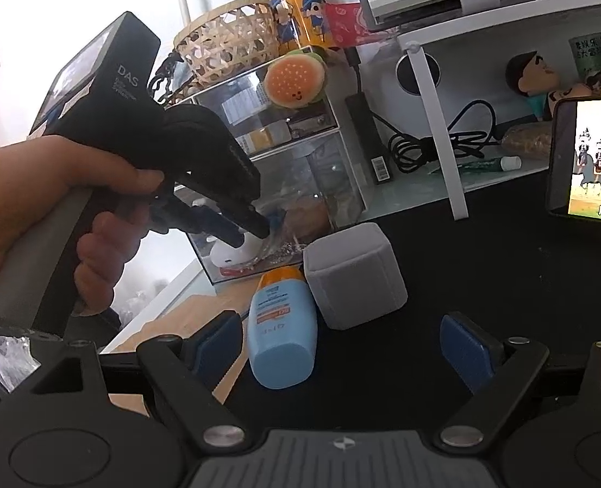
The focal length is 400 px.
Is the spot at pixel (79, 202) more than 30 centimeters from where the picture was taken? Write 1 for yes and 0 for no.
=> 0
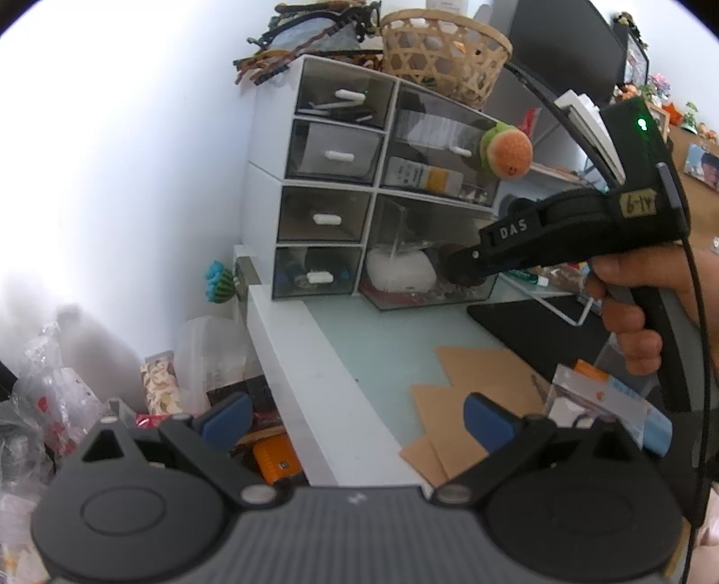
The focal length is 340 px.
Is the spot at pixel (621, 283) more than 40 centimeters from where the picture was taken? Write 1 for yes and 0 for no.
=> 0
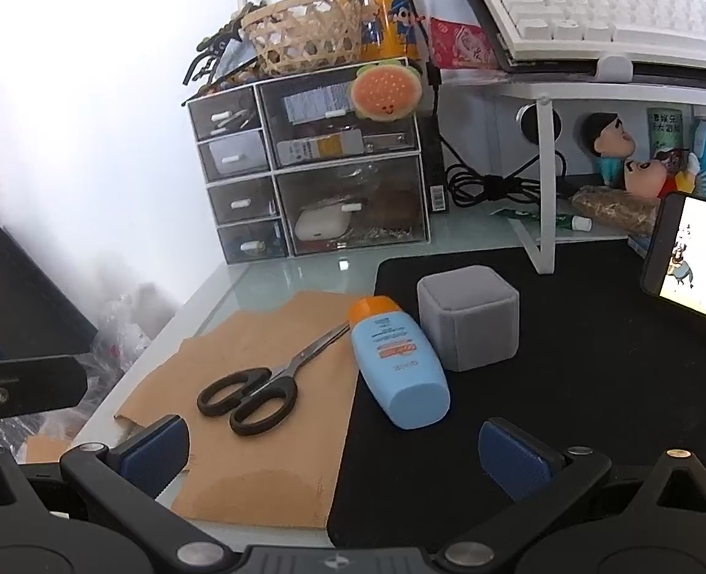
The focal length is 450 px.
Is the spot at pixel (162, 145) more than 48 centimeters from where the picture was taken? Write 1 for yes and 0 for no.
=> 1
